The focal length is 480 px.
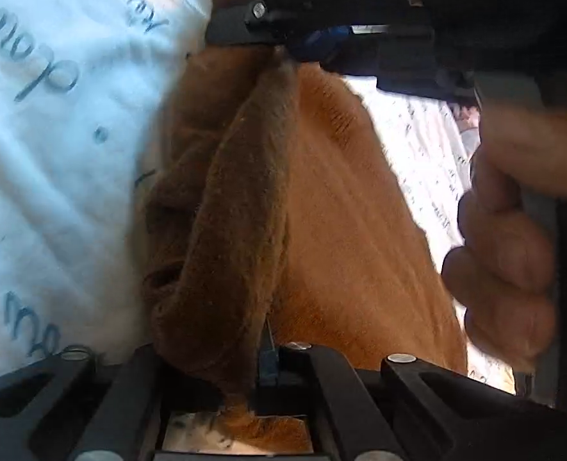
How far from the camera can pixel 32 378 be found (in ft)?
0.260

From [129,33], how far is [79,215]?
0.229ft

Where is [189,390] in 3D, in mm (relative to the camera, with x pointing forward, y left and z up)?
(99, 20, -35)

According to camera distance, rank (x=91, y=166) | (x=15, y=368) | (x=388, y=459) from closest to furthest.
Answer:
(x=388, y=459), (x=15, y=368), (x=91, y=166)

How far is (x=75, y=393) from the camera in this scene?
79 mm

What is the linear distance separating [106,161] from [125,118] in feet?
0.061

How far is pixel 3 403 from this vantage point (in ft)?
0.233

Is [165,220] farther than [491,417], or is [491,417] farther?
[165,220]

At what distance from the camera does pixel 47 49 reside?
11.0 centimetres

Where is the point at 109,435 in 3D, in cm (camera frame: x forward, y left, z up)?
(6.6, 2.6, -3.2)

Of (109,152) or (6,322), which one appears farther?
(109,152)

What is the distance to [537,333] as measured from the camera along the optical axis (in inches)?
3.92

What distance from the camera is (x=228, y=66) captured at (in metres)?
0.167

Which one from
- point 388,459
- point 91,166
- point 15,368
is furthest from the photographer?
point 91,166

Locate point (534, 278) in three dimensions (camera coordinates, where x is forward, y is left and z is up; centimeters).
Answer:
(10.0, -5.9, -1.1)

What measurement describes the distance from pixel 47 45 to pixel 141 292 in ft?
0.238

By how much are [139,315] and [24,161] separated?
5.1 cm

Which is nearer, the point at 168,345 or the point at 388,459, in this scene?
the point at 388,459

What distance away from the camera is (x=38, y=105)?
105 mm

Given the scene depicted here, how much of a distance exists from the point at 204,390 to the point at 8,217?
0.190ft

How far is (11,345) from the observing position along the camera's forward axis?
0.087 metres

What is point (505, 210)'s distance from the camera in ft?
0.357
